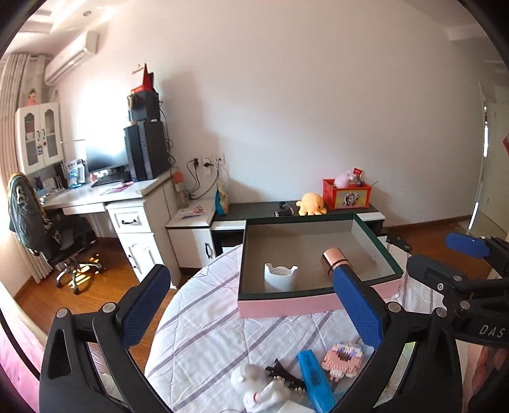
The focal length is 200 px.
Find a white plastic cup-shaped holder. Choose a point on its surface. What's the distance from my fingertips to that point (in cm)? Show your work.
Where the fingertips would meet: pixel (249, 260), depth: about 13.1 cm
White plastic cup-shaped holder: pixel (280, 278), depth: about 29.3 cm
Forward = object depth - fingertip depth = 29.3 - 13.1 = 16.2 cm
Right of the fingertips: about 4.8 cm
Down from the fingertips: about 7.5 cm
Total distance = sqrt(forward^2 + right^2 + down^2) = sqrt(16.2^2 + 4.8^2 + 7.5^2) = 18.5 cm
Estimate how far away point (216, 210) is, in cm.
137.0
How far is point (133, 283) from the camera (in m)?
1.266
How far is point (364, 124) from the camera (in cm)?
124.8
